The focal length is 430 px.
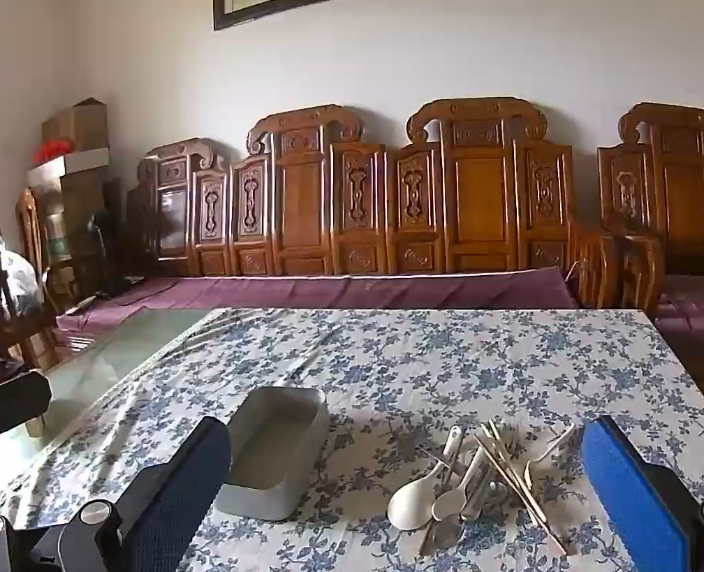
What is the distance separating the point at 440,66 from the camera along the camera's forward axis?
57.88 inches

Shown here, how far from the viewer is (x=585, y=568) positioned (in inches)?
11.98

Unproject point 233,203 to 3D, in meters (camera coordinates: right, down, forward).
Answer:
(-0.529, -0.363, 1.836)

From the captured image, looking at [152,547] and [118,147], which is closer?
[152,547]

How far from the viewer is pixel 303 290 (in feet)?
5.020

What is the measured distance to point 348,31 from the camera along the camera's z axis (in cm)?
153.0

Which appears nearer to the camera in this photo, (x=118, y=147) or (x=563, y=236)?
(x=563, y=236)

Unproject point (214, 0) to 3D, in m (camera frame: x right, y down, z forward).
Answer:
(-0.688, -1.332, 1.625)

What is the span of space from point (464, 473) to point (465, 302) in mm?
830

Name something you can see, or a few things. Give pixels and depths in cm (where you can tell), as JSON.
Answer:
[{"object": "tin", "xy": [274, 466]}, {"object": "carved wooden sofa", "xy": [411, 208], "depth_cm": 157.8}]

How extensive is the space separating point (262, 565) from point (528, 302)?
1053 mm

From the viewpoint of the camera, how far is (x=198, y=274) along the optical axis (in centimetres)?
192.8

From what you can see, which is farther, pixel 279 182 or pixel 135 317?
pixel 279 182

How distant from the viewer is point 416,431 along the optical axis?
0.567 m

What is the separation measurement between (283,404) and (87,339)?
1.347 m

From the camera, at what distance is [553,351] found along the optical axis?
0.714m

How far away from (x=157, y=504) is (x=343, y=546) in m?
0.392

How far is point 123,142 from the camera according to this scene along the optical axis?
2.027m
